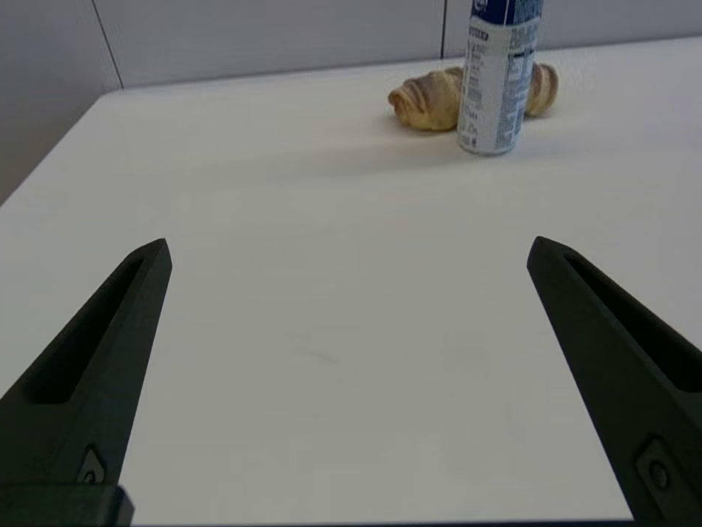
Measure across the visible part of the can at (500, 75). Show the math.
Real size ≈ 4.8 cm
Edges: (464, 71), (530, 79)
Size in pixels = √((530 - 464)² + (79 - 71)²) = 66 px
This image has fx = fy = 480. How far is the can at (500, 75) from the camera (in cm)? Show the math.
Depth = focal length × real size / size in pixels = 480 × 4.8 / 66 = 34.9 cm
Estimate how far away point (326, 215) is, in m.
0.349
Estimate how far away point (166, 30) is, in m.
0.555
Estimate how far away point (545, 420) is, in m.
0.211
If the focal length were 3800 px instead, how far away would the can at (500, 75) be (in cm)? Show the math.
Depth = focal length × real size / size in pixels = 3800 × 4.8 / 66 = 276.4 cm
